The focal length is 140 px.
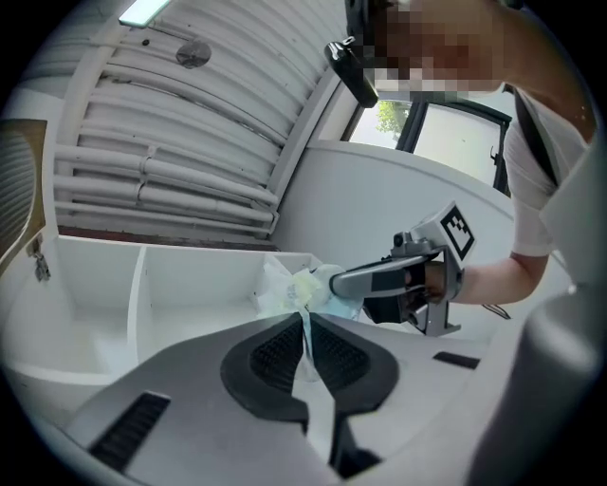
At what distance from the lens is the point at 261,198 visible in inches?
42.69

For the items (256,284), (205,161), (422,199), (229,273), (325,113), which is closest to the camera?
(229,273)

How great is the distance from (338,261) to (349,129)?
1.430 metres

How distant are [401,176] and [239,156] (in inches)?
51.59

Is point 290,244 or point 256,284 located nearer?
point 256,284

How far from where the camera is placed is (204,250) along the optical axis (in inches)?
14.56

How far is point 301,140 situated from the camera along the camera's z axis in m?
1.199

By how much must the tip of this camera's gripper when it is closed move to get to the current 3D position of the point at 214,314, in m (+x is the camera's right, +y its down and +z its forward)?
(-0.329, 0.206, 0.331)

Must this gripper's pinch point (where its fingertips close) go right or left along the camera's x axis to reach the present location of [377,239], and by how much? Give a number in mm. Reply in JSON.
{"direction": "right", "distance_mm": 461}

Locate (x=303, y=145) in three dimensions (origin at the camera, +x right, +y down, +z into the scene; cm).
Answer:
(0.5, -96.1, 125.3)

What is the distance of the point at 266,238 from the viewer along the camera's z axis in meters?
1.517

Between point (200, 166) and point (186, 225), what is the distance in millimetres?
516

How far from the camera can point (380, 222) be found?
0.850 m

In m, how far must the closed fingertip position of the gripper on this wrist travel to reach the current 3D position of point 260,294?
0.511

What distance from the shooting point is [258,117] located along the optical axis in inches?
40.24

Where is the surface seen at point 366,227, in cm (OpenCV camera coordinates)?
(42.1, -10.7, 91.0)

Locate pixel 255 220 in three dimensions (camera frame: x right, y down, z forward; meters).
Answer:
(-0.410, -0.194, 1.186)

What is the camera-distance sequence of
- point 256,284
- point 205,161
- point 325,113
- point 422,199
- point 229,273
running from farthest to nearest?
point 325,113
point 205,161
point 422,199
point 256,284
point 229,273

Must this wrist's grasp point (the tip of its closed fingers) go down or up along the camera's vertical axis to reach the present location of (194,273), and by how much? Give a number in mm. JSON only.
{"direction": "down", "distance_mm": 42}

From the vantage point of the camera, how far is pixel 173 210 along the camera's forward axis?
71.2 centimetres

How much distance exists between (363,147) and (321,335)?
4.119 ft

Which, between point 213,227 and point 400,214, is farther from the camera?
point 213,227

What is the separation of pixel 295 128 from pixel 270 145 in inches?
12.91

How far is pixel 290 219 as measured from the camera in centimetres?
139.9

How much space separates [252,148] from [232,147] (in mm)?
192

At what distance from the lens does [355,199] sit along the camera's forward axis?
0.978m
